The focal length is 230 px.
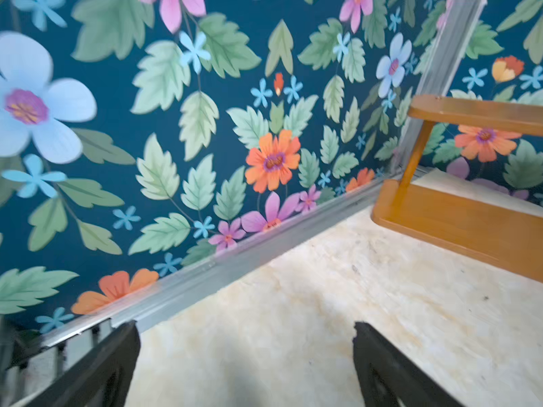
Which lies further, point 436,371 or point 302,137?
point 302,137

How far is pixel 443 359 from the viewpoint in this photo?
210 mm

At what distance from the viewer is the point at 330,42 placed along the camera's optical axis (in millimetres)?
312

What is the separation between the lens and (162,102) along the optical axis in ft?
0.69

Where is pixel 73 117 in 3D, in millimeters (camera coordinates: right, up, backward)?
(-163, 67, -173)

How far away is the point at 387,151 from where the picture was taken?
1.796ft

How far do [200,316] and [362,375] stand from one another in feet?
0.58

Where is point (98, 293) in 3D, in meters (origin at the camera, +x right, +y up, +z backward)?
(-0.204, -0.100, -0.250)

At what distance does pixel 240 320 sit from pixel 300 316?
0.196 feet

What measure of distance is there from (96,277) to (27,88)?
7.22 inches

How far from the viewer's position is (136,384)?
17.3 centimetres

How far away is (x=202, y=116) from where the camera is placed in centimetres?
24.0

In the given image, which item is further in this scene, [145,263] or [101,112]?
[145,263]

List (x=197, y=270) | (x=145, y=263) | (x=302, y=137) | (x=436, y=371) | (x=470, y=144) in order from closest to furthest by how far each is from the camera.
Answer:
(x=436, y=371) < (x=145, y=263) < (x=197, y=270) < (x=302, y=137) < (x=470, y=144)

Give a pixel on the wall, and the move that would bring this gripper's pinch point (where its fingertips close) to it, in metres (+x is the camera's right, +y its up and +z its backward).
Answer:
(181, 141), offset (-0.089, 0.113, -0.142)

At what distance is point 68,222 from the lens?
0.20 metres

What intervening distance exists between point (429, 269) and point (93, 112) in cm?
38.6

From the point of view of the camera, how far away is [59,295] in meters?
0.22
